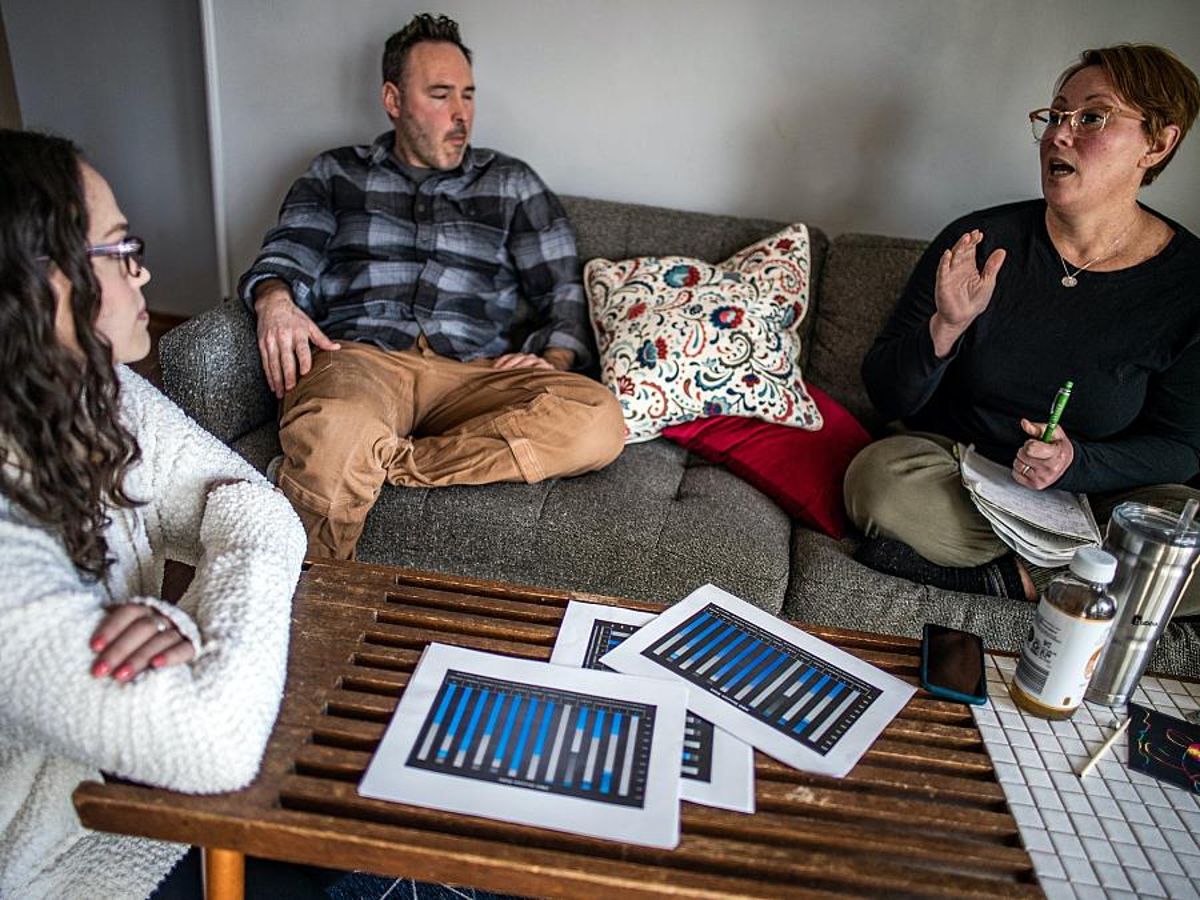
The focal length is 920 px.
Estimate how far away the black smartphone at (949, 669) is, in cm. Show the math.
Edges: (953, 628), (953, 701)
Real span across the line of sight ≈ 9.1 cm
Apparent span = 701 − 628 = 73 px
Distance = focal length × real span ÷ apparent span = 920 × 9.1 ÷ 73 = 114.7 cm
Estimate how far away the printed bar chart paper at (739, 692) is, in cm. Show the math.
Edges: (644, 625), (876, 740)
Real span across the line of sight ≈ 30.4 cm
Apparent span = √((876 − 644)² + (740 − 625)²) = 259 px
Distance = focal length × real span ÷ apparent span = 920 × 30.4 ÷ 259 = 108.0 cm
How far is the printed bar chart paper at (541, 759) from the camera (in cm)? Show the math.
Edges: (386, 726), (680, 774)
Real span across the line of sight ≈ 29.8 cm
Apparent span = √((680 − 386)² + (774 − 726)²) = 298 px
Distance = focal length × real span ÷ apparent span = 920 × 29.8 ÷ 298 = 92.0 cm
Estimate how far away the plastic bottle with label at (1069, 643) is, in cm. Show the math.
Edges: (1100, 547), (1039, 716)
Real span across the line of sight ≈ 20.6 cm
Apparent span = √((1100 − 1039)² + (716 − 547)²) = 180 px
Distance = focal length × real span ÷ apparent span = 920 × 20.6 ÷ 180 = 105.3 cm
